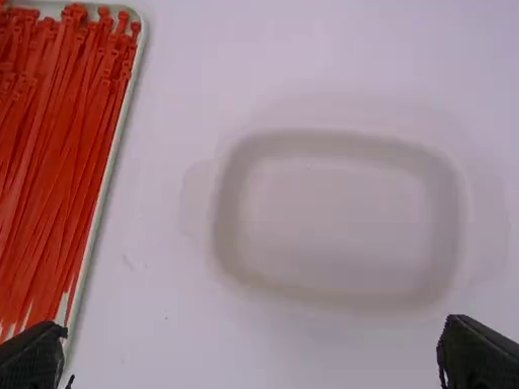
> How far does the TCP still need to travel forward to reach the level of the white dish at (336, 215) (cm)? Don't use digits.
twenty-two centimetres
> The gripper needs to line up with the white dish at (336, 215); what side-to-side move does that take (cm)? Don't use digits.
seven centimetres right
